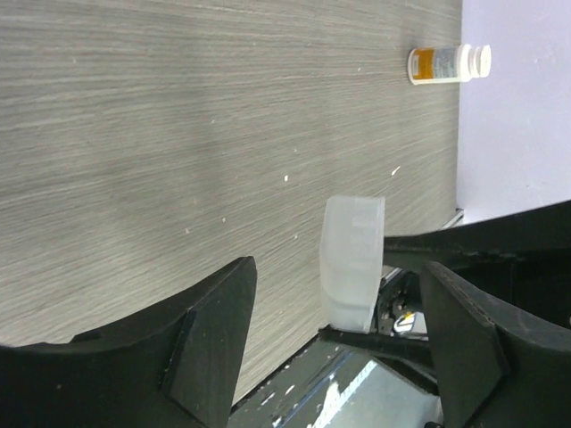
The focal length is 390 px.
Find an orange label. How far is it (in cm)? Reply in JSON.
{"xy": [423, 53], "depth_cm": 54.3}
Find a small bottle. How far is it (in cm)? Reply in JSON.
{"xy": [455, 64], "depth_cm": 51.7}
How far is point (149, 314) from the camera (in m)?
0.09
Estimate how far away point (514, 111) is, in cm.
74.4
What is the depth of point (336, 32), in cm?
40.9
